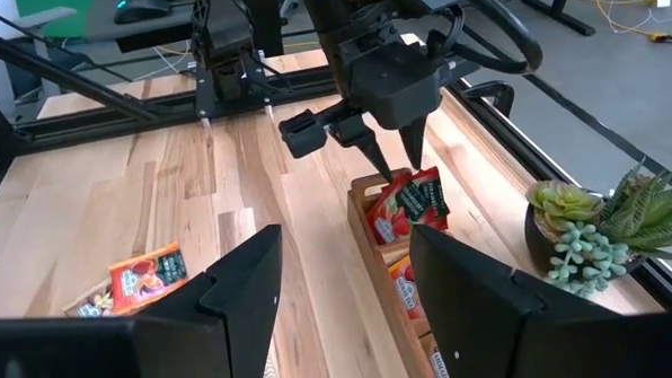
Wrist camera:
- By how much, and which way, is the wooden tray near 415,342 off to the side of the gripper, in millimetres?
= right 66
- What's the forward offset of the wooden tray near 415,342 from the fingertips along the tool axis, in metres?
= 0.127
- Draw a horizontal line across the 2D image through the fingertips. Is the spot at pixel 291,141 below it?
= no
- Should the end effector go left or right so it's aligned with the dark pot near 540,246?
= right
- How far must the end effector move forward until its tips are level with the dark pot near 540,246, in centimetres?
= 20.6
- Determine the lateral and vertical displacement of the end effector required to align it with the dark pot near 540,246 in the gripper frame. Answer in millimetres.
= right 202; down 131
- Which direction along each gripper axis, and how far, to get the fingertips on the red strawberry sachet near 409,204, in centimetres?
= right 7.7; down 9.6; forward 22.4
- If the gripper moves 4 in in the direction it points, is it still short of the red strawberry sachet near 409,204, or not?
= yes
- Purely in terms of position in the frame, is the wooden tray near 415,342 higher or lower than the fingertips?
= lower
